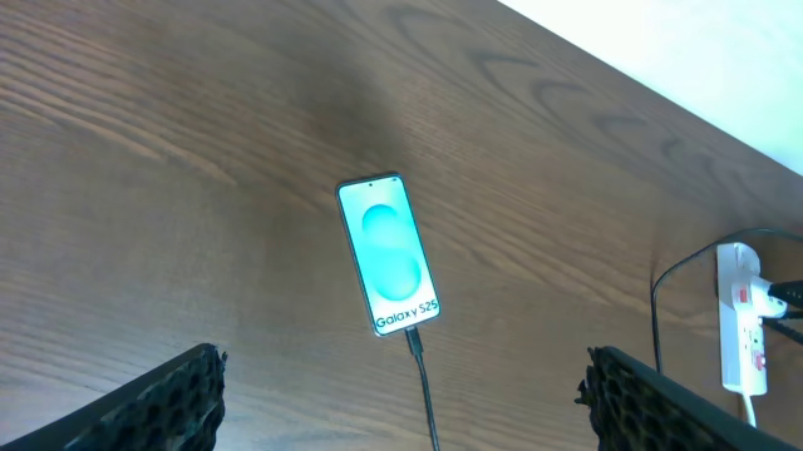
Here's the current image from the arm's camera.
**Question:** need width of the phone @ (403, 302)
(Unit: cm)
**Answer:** Roughly 6.8 cm.

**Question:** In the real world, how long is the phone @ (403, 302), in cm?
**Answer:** Roughly 14.6 cm.

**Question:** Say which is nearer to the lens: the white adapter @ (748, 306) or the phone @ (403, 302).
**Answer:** The phone.

